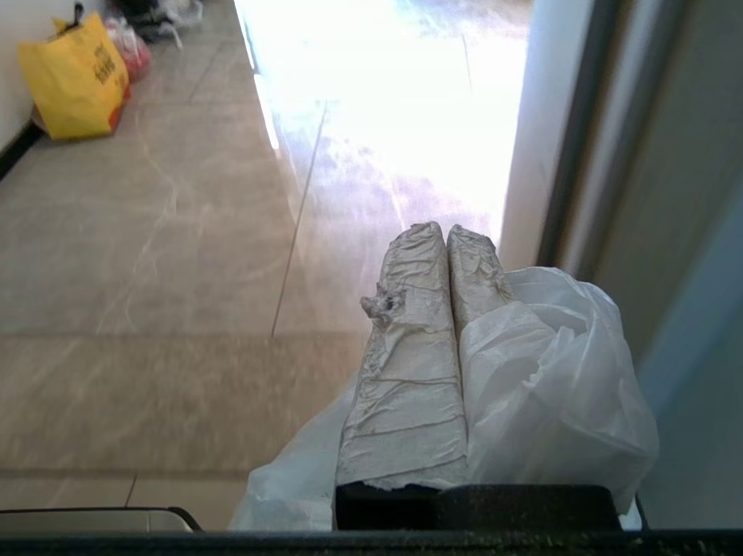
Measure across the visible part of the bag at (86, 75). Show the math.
True span ~ 25.6 cm
Endpoints: (33, 98), (122, 61)
Apparent span = sqrt((122 - 33)**2 + (98 - 61)**2) = 96 px
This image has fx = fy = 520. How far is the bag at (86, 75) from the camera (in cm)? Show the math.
Depth = focal length * true span / apparent span = 520 * 25.6 / 96 = 138.7 cm
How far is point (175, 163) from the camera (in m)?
1.307
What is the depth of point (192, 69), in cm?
166.3
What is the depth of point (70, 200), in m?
1.219
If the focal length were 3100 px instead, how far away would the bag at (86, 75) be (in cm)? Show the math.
Depth = focal length * true span / apparent span = 3100 * 25.6 / 96 = 826.7 cm
